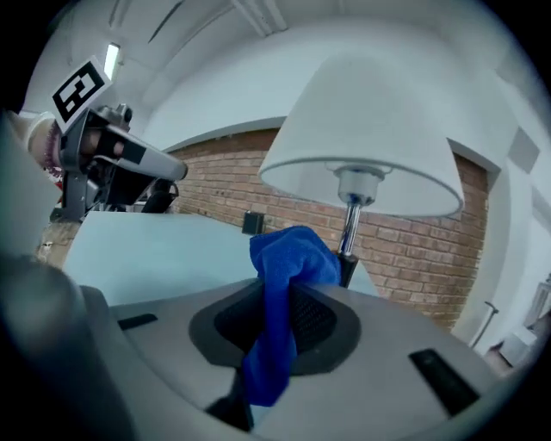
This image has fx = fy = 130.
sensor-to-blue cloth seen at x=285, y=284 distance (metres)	0.093
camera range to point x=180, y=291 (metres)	0.189
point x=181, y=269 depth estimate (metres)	0.258
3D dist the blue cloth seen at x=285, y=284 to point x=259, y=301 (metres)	0.024
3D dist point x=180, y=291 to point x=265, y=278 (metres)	0.216
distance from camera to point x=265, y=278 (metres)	0.096
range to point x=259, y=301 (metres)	0.088
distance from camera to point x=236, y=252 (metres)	0.440
